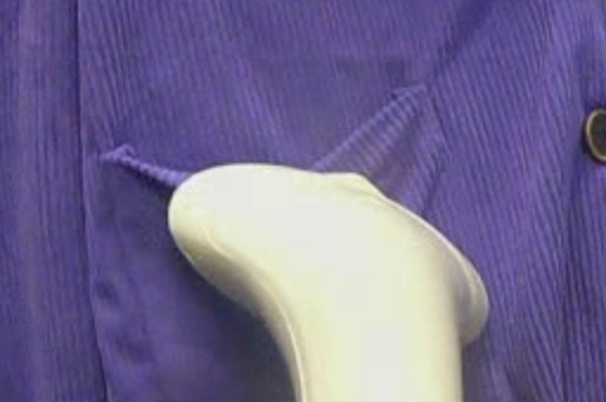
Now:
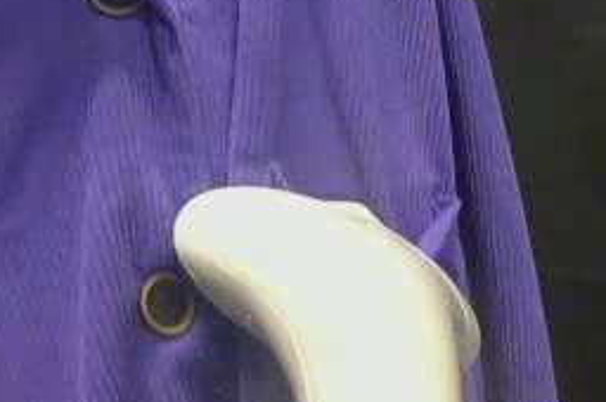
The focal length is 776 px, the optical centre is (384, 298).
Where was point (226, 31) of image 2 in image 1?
out of view
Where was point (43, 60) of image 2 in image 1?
out of view
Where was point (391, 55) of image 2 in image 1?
out of view
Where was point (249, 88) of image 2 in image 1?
out of view
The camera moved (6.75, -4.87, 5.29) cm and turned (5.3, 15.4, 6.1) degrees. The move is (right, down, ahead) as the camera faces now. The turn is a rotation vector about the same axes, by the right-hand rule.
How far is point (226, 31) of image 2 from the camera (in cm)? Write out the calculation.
In image 1: out of view, so can't triangulate
Depth by eye ≈ 24.9 cm
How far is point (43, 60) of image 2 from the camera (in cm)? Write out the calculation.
In image 1: out of view, so can't triangulate
Depth by eye ≈ 22.4 cm
